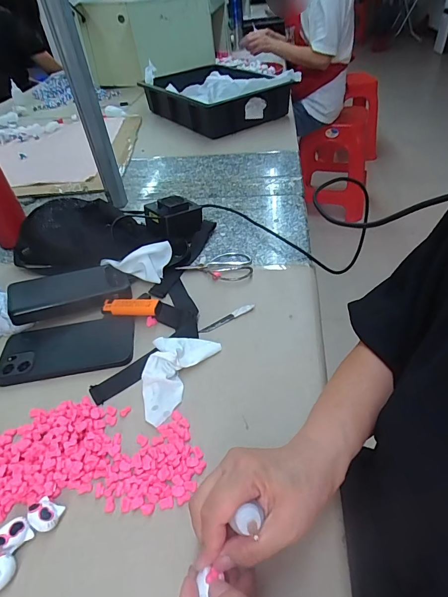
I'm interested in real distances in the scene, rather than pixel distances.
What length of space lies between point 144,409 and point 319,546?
0.20m

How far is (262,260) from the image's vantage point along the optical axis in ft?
1.83

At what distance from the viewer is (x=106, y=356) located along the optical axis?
1.411 feet

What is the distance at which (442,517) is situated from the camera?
212 millimetres

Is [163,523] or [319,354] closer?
[163,523]

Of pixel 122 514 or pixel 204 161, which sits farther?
pixel 204 161

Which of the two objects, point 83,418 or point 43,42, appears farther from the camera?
point 43,42

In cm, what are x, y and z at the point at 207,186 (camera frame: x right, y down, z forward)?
(-3.7, -25.0, 78.8)

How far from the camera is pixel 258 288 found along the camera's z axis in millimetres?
507

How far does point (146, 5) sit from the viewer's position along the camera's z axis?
1.28 meters

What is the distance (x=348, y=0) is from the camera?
1.49m

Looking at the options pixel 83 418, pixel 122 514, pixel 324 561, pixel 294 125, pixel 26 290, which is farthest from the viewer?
pixel 294 125

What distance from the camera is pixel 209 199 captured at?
0.73 m

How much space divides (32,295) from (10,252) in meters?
0.21

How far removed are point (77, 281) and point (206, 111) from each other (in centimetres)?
66.8

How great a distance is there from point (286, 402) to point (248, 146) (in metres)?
0.89

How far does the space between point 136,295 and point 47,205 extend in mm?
243

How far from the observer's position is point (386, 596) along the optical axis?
0.27m

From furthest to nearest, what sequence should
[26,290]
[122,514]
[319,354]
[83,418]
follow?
[26,290] > [319,354] > [83,418] > [122,514]

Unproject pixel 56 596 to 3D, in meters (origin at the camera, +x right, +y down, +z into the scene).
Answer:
(-0.128, 0.228, 0.271)

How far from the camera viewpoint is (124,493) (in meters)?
0.32

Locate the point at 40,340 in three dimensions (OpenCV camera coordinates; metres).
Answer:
(-0.236, 0.055, 0.456)

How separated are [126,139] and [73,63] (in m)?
0.46
